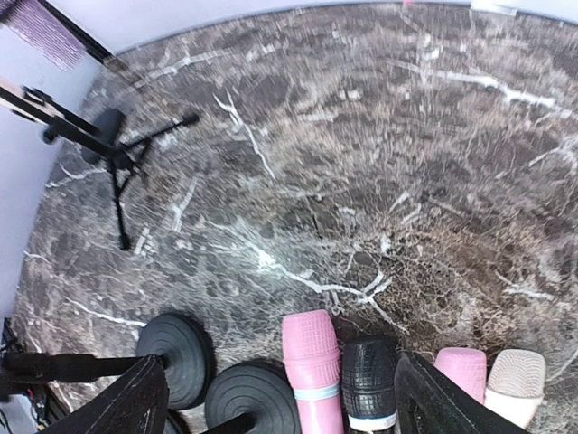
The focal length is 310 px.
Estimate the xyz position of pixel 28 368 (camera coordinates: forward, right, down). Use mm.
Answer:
(149, -178, 106)

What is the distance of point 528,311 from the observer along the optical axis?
188mm

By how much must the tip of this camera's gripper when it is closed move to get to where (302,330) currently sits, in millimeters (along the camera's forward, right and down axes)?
(127, 16, 32)

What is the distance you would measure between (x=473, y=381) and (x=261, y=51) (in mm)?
441

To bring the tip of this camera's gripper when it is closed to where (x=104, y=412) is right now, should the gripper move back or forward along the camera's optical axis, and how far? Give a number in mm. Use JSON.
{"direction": "back", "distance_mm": 36}

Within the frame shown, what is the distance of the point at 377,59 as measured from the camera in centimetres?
31.2

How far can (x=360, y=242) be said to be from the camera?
26.4 cm

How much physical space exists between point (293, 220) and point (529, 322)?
236 mm

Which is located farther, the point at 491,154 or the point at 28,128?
the point at 28,128

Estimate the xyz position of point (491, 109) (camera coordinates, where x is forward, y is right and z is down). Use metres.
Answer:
(0.244, 0.209, -0.106)

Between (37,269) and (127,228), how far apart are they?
31.3cm

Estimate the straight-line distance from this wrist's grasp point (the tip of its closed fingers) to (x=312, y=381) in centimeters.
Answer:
13.4

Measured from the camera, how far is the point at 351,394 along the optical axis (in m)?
0.20

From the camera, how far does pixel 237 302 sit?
29.5cm

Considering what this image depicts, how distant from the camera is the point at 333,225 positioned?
0.28m

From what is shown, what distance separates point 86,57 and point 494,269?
923mm

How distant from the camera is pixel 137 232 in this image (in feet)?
1.25

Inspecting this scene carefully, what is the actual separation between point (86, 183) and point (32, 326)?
31.7cm

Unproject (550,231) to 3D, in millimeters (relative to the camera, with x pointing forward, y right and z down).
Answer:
(195, 232, 12)

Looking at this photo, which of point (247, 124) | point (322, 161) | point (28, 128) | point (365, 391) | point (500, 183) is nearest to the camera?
point (365, 391)

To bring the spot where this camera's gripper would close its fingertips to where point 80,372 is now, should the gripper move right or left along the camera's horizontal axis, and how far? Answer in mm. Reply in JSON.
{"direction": "left", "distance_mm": 158}

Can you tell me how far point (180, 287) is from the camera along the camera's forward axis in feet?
1.08

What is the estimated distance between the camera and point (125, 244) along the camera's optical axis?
1.224 feet

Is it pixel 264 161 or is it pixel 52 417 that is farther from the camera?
pixel 52 417

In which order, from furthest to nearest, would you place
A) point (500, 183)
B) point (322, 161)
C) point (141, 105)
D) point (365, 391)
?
point (141, 105) > point (322, 161) > point (500, 183) > point (365, 391)

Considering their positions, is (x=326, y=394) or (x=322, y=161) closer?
(x=326, y=394)

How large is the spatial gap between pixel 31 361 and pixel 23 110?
25.6cm
